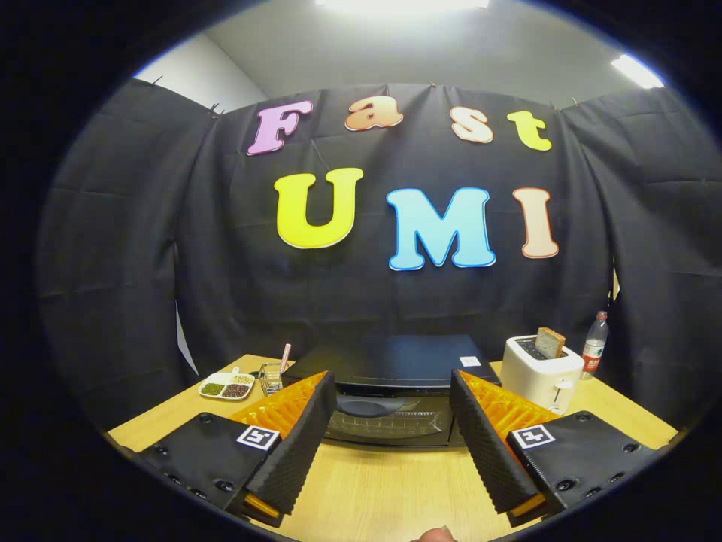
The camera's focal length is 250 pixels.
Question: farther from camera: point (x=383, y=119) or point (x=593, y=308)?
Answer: Point (x=383, y=119).

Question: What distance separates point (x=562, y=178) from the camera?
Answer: 728 mm.

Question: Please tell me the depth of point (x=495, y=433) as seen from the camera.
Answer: 64 mm.

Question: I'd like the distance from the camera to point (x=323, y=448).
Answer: 317 mm.

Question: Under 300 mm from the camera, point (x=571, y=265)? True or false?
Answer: False.

